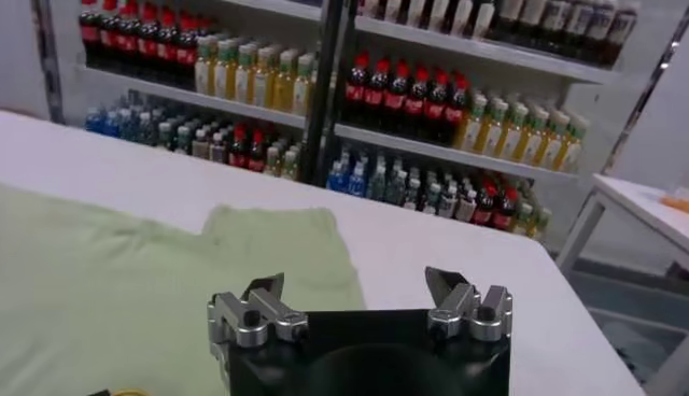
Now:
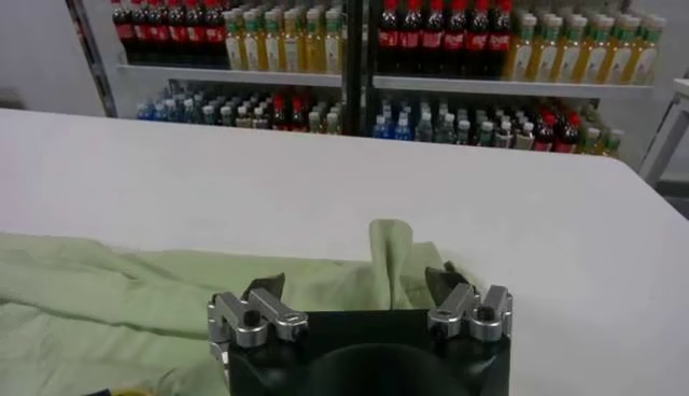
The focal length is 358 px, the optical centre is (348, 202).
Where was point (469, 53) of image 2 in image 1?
[426, 119]
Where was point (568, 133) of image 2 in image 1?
[506, 206]
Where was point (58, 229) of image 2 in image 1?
out of view
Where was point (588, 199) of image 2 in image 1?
[507, 275]
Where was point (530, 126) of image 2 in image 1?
[473, 194]
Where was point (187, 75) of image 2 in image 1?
[149, 89]
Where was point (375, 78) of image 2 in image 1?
[337, 125]
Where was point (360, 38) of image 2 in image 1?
[328, 85]
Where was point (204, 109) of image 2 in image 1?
[160, 125]
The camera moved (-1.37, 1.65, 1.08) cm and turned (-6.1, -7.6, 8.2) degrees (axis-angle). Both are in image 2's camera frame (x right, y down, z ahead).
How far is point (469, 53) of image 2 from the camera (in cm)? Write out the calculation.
Match in image 1: (426, 119)
Lens distortion: small
With the camera's turn undone = (426, 119) rotated by (6.1, 7.6, -8.2) degrees = (464, 59)
Shift in y = 59 − 53 = 6 px, too small to triangulate
Depth by eye ≈ 116.3 cm
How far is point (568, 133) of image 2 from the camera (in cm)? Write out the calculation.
Match in image 1: (506, 206)
Lens distortion: small
With the camera's turn undone = (506, 206) rotated by (6.1, 7.6, -8.2) degrees = (564, 139)
Shift in y = 139 − 133 = 6 px, too small to triangulate
Depth by eye ≈ 122.2 cm
